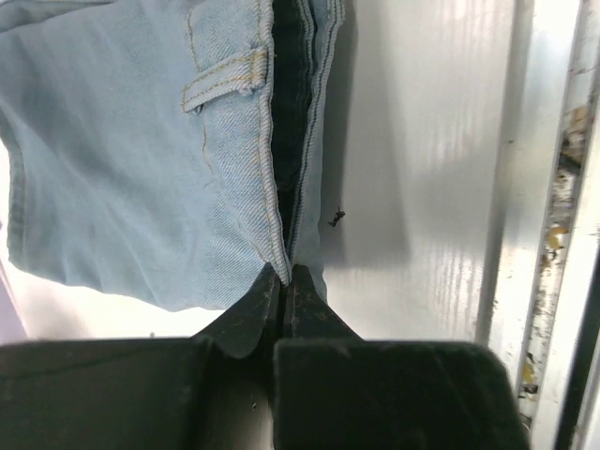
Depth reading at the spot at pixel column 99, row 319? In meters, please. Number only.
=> 0.416
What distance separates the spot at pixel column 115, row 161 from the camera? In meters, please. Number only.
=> 0.250
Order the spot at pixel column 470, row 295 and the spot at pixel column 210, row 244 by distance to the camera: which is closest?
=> spot at pixel column 470, row 295
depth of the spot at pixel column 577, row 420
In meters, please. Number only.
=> 0.148
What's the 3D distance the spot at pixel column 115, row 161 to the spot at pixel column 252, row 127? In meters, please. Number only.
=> 0.159
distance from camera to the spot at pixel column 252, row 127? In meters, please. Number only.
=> 0.135
